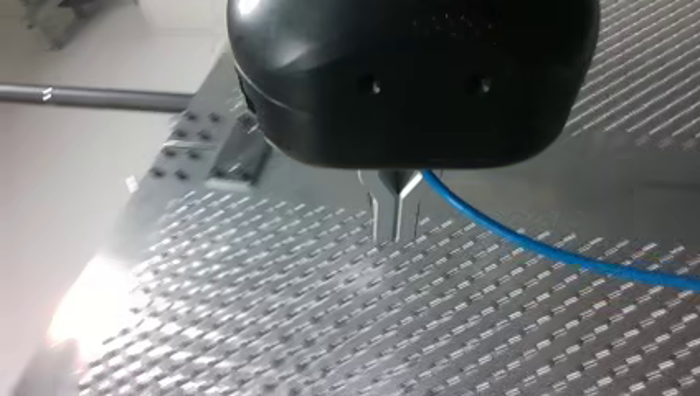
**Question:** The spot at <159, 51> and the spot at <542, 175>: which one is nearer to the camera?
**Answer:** The spot at <542, 175>, I think.

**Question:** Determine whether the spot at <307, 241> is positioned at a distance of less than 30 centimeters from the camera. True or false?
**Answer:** False.

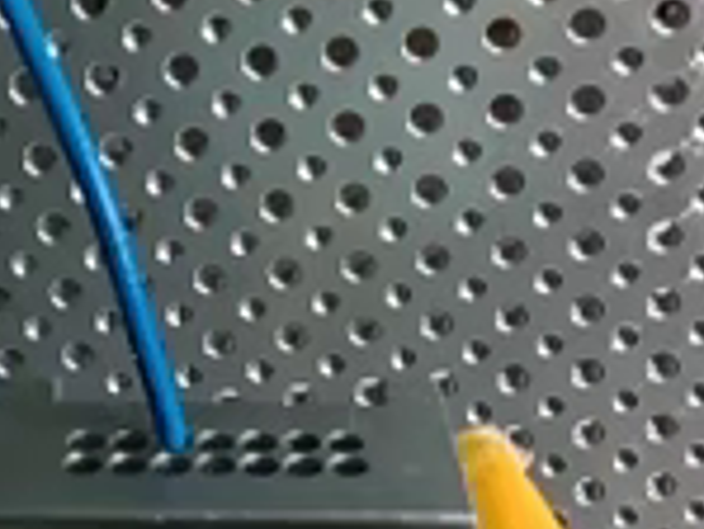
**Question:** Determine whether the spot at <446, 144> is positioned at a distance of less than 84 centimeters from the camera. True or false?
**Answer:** True.

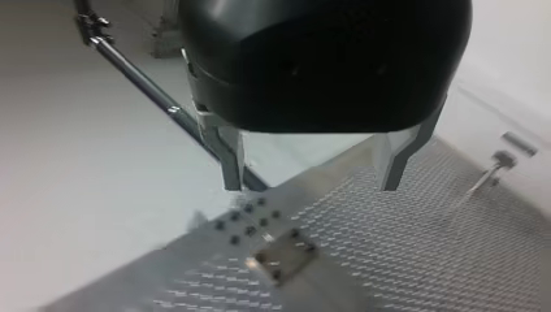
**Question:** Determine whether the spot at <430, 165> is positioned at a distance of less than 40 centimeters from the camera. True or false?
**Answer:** False.

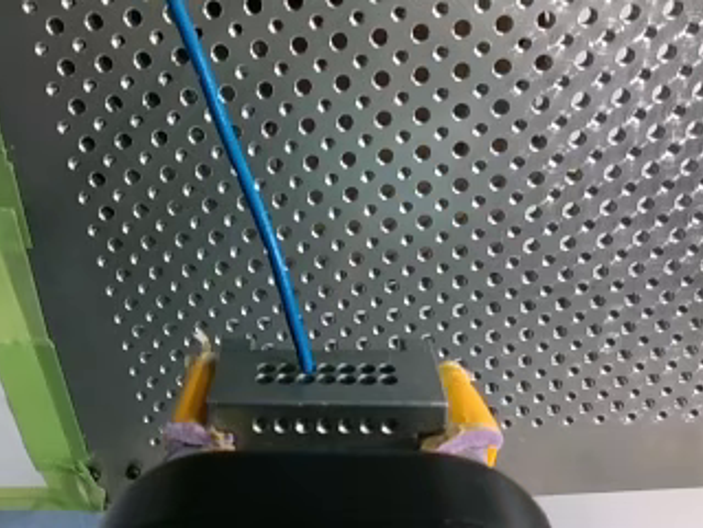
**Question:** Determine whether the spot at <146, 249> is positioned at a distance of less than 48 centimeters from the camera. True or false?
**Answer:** True.

